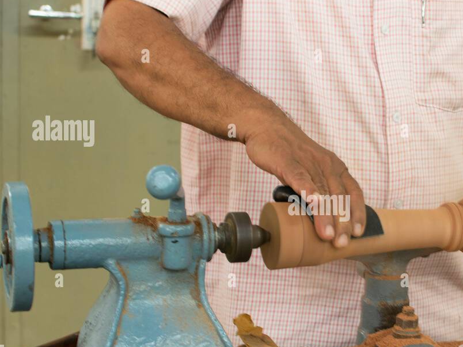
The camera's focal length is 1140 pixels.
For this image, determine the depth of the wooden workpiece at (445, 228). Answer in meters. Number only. 1.276
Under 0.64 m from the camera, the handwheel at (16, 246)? No
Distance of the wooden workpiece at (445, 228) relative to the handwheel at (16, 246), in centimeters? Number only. 47.2
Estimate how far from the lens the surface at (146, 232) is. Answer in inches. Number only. 44.5
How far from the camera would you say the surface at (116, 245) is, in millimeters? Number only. 1118
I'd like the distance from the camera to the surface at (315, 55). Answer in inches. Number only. 58.2
